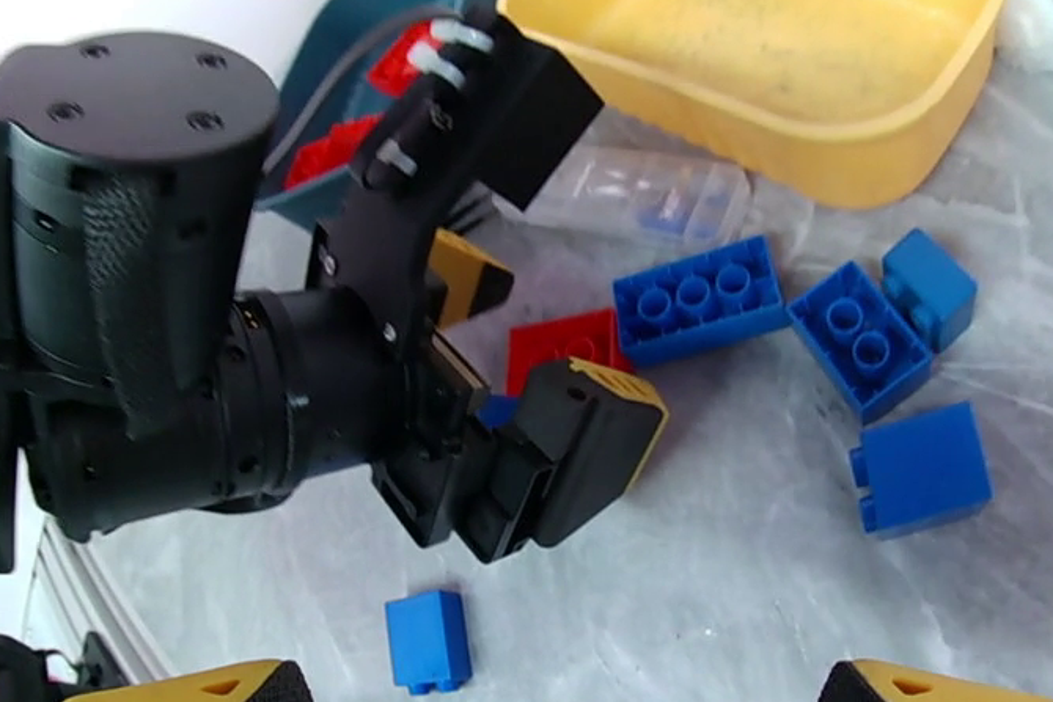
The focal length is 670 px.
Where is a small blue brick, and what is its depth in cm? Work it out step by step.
Pixel: (709, 300)
Edges: (618, 329), (777, 280)
Span in the image = √((777 - 618)² + (329 - 280)²) = 166 px
Actual span ≈ 6.4 cm
Depth = focal length · actual span / span in the image = 670 · 6.4 / 166 = 25.8 cm
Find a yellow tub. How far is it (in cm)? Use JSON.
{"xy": [807, 35], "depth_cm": 28.5}
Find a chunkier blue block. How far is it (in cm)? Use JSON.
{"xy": [426, 625], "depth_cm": 25.5}
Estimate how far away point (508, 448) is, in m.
0.192
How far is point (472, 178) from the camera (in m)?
0.165
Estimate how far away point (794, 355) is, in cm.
24.0
